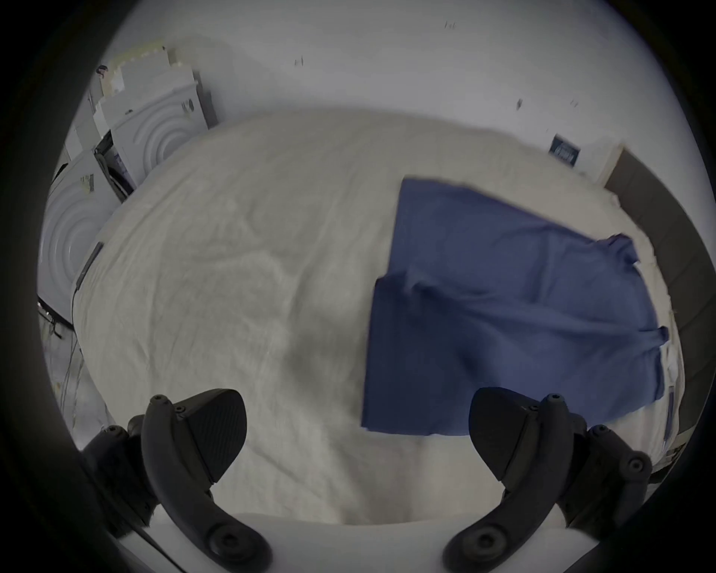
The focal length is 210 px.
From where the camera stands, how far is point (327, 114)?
58.1cm

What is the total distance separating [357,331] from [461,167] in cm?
36.7

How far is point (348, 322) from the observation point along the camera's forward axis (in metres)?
0.180

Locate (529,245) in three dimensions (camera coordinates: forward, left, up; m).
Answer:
(0.229, -0.239, 0.059)

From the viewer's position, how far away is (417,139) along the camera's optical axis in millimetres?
411

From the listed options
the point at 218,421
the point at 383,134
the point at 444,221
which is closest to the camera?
the point at 218,421

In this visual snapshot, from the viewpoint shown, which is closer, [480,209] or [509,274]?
[509,274]

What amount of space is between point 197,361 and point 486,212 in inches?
15.83

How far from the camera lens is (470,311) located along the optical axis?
18.1 centimetres

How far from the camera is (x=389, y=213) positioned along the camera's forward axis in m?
0.252

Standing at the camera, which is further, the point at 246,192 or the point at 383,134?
the point at 383,134

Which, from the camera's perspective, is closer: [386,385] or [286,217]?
[386,385]

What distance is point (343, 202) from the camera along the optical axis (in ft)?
0.869

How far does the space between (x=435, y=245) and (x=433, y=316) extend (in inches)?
3.47

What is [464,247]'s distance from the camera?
8.83 inches

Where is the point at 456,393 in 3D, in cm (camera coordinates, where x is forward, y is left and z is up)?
(14.4, -7.8, -8.4)

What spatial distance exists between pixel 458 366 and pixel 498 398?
9.7 centimetres

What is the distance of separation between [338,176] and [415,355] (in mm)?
280

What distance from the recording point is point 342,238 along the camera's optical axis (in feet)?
0.757

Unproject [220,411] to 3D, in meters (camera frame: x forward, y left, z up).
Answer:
(0.060, 0.052, -0.047)

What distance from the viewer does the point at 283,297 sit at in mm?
193

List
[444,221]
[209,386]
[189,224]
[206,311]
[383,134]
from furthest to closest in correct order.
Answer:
[383,134] > [189,224] > [444,221] > [206,311] > [209,386]

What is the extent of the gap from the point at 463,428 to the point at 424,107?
1.053 m
